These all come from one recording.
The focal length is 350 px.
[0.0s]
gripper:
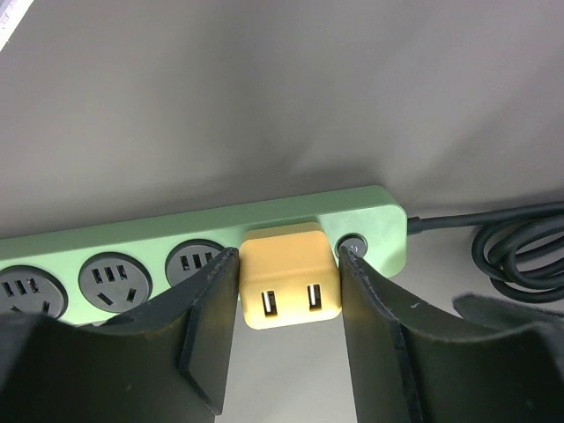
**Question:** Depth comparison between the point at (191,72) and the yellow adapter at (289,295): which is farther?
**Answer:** The point at (191,72).

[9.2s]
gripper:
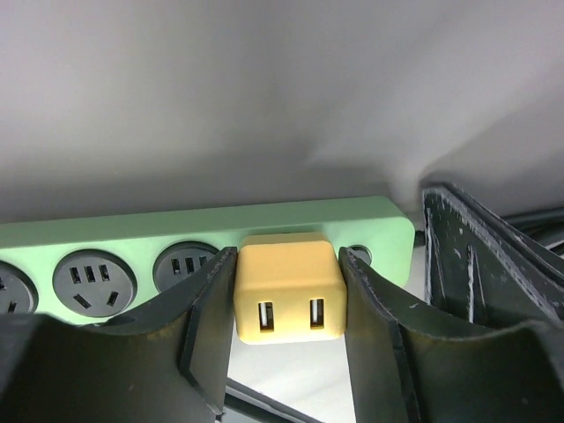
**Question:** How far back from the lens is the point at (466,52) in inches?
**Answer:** 6.0 in.

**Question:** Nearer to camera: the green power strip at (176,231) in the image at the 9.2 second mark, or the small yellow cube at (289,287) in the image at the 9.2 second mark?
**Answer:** The small yellow cube.

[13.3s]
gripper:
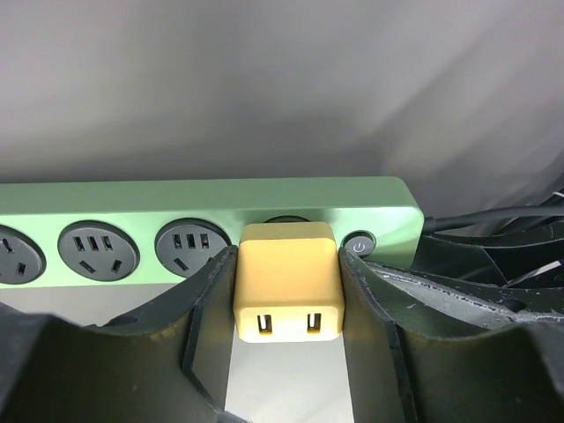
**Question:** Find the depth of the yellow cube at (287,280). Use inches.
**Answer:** 5.0 in.

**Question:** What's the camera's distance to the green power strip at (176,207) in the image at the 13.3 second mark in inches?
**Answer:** 6.1 in.

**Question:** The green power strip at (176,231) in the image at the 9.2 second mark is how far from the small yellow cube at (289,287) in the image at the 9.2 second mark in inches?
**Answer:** 2.7 in.

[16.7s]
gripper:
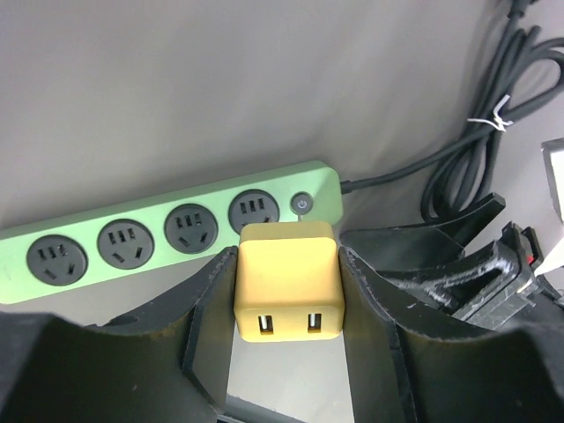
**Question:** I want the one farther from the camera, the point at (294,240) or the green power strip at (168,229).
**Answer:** The green power strip at (168,229).

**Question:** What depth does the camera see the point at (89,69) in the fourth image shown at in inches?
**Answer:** 9.0 in.

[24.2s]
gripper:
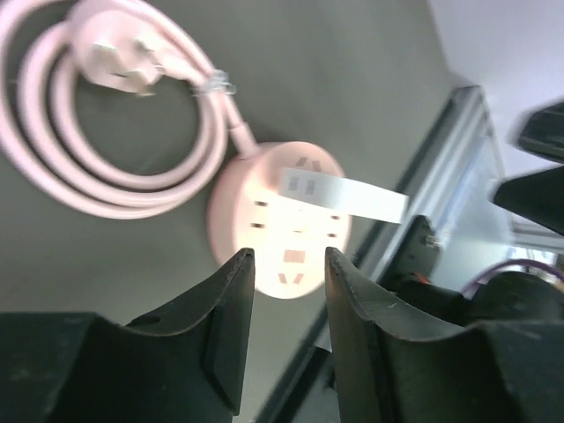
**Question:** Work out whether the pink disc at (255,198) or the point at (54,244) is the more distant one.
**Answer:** The pink disc at (255,198).

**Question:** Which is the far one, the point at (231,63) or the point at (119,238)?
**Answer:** The point at (231,63).

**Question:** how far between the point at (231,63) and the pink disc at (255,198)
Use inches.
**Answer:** 3.4 in.

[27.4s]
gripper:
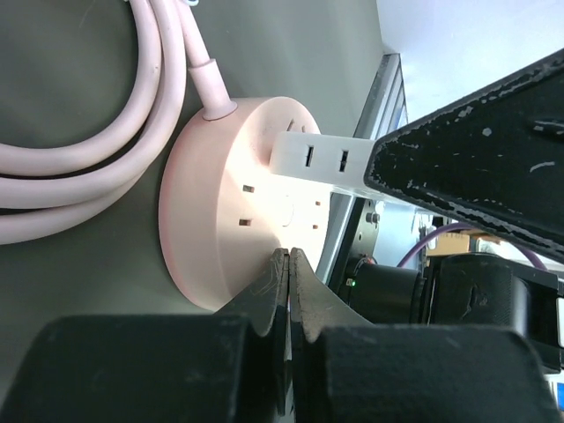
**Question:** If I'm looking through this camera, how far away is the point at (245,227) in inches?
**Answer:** 5.2 in.

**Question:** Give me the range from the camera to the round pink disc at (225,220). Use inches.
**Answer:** 4.7 in.

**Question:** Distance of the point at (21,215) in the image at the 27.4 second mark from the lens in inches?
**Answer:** 3.2 in.

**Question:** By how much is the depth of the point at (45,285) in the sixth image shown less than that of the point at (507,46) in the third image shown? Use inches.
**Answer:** 4.1 in.

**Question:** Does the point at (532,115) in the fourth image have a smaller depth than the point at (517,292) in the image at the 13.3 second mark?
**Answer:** Nope.

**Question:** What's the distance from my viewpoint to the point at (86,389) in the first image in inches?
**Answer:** 1.7 in.

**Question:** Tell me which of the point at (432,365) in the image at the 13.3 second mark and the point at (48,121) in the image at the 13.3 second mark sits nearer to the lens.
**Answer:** The point at (432,365) in the image at the 13.3 second mark.

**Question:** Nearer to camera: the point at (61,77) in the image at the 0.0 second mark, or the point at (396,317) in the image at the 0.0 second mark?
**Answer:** The point at (396,317) in the image at the 0.0 second mark.

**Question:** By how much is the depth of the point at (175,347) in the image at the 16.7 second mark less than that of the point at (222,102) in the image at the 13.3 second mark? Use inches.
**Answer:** 4.7 in.

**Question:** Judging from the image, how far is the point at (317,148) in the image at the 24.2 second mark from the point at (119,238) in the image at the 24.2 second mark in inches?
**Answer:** 5.1 in.

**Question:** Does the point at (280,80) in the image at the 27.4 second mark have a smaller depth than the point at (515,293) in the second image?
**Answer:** Nope.

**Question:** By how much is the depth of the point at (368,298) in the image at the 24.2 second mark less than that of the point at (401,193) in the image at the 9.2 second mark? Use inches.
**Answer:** 4.2 in.

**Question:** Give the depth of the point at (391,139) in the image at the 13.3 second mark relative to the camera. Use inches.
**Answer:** 8.4 in.

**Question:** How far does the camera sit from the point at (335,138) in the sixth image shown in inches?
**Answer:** 4.6 in.

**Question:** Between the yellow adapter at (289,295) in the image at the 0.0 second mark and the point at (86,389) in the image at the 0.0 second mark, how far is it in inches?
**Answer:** 3.9 in.

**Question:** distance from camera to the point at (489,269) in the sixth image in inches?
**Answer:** 9.4 in.

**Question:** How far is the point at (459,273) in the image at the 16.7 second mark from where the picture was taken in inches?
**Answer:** 6.8 in.

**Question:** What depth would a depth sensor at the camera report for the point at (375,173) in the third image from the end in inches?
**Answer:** 11.4 in.

